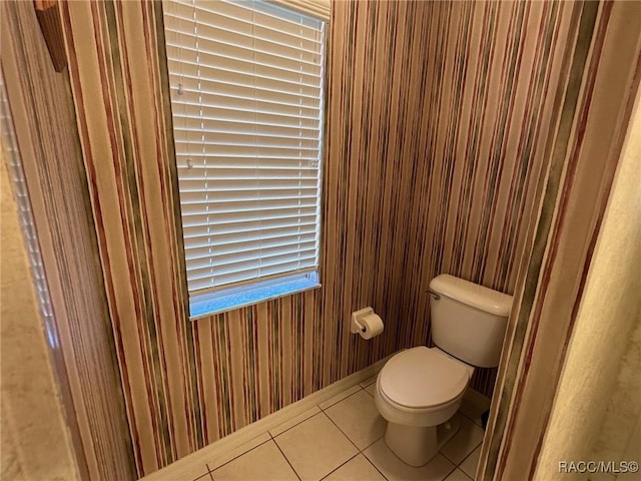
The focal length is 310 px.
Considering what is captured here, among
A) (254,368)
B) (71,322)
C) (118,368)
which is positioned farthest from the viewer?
(254,368)

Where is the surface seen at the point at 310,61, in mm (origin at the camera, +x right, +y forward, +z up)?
(-42, 1352, 784)

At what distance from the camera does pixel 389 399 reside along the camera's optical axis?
52.3 inches

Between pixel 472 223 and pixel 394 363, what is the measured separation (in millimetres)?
866

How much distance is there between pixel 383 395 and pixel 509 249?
960mm

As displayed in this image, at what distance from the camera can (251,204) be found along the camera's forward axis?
4.42 ft

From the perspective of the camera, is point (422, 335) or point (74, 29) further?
point (422, 335)

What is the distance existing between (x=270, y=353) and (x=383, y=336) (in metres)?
0.82

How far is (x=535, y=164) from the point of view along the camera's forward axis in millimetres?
1442

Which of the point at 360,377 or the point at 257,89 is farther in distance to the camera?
the point at 360,377

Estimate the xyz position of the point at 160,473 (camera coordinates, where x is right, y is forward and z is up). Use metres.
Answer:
(-0.70, 1.35, -1.02)

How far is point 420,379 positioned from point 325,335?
54 centimetres

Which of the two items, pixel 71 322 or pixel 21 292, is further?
pixel 71 322

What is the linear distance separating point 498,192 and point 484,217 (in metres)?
0.15

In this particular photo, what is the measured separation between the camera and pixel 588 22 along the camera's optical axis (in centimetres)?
46

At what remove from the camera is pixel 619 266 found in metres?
0.79

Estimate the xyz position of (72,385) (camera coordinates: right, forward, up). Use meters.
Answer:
(-0.39, 0.49, -0.23)

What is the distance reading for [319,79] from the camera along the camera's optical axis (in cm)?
140

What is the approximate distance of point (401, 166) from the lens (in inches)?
72.1

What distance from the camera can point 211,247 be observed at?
1282mm

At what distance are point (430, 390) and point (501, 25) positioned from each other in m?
1.73

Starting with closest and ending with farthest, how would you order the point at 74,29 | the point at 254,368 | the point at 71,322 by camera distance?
the point at 71,322
the point at 74,29
the point at 254,368

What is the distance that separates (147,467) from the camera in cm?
131
